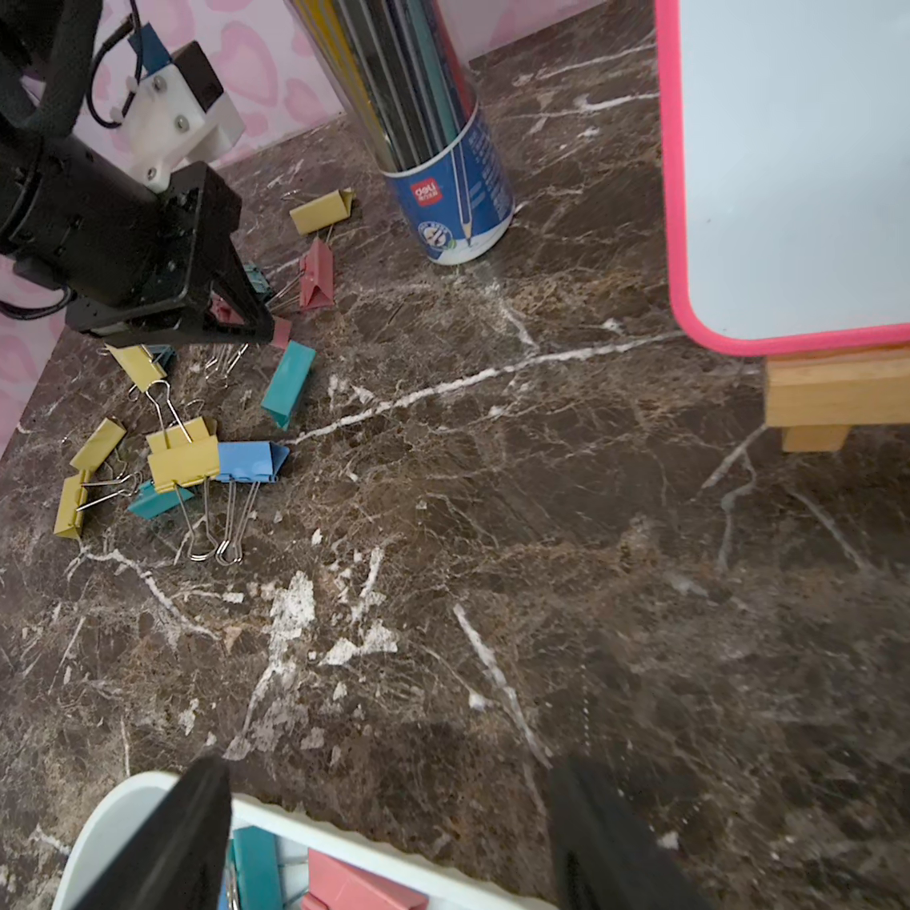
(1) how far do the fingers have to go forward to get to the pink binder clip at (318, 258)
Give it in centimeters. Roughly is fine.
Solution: Close to 37 cm.
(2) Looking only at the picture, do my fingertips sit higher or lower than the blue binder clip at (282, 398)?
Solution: The fingertips are lower in the picture.
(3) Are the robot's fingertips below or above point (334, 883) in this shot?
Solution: The robot's fingertips appear above point (334, 883) in the shot.
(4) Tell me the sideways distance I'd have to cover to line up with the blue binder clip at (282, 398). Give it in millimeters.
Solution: Something like 72 mm to the left.
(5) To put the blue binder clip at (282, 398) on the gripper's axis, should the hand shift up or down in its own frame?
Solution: For pointing at the blue binder clip at (282, 398), the required vertical shift in the end effector's frame is down.
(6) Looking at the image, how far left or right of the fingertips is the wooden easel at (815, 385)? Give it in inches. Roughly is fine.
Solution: That's 5 in to the right.
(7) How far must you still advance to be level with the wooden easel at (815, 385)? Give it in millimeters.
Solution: Approx. 103 mm.
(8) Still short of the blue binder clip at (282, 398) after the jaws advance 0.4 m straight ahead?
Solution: No.
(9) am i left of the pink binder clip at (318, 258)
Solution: No.
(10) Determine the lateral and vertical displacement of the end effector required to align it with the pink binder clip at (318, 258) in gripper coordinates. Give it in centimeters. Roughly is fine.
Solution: Shift 5 cm to the left and 5 cm up.
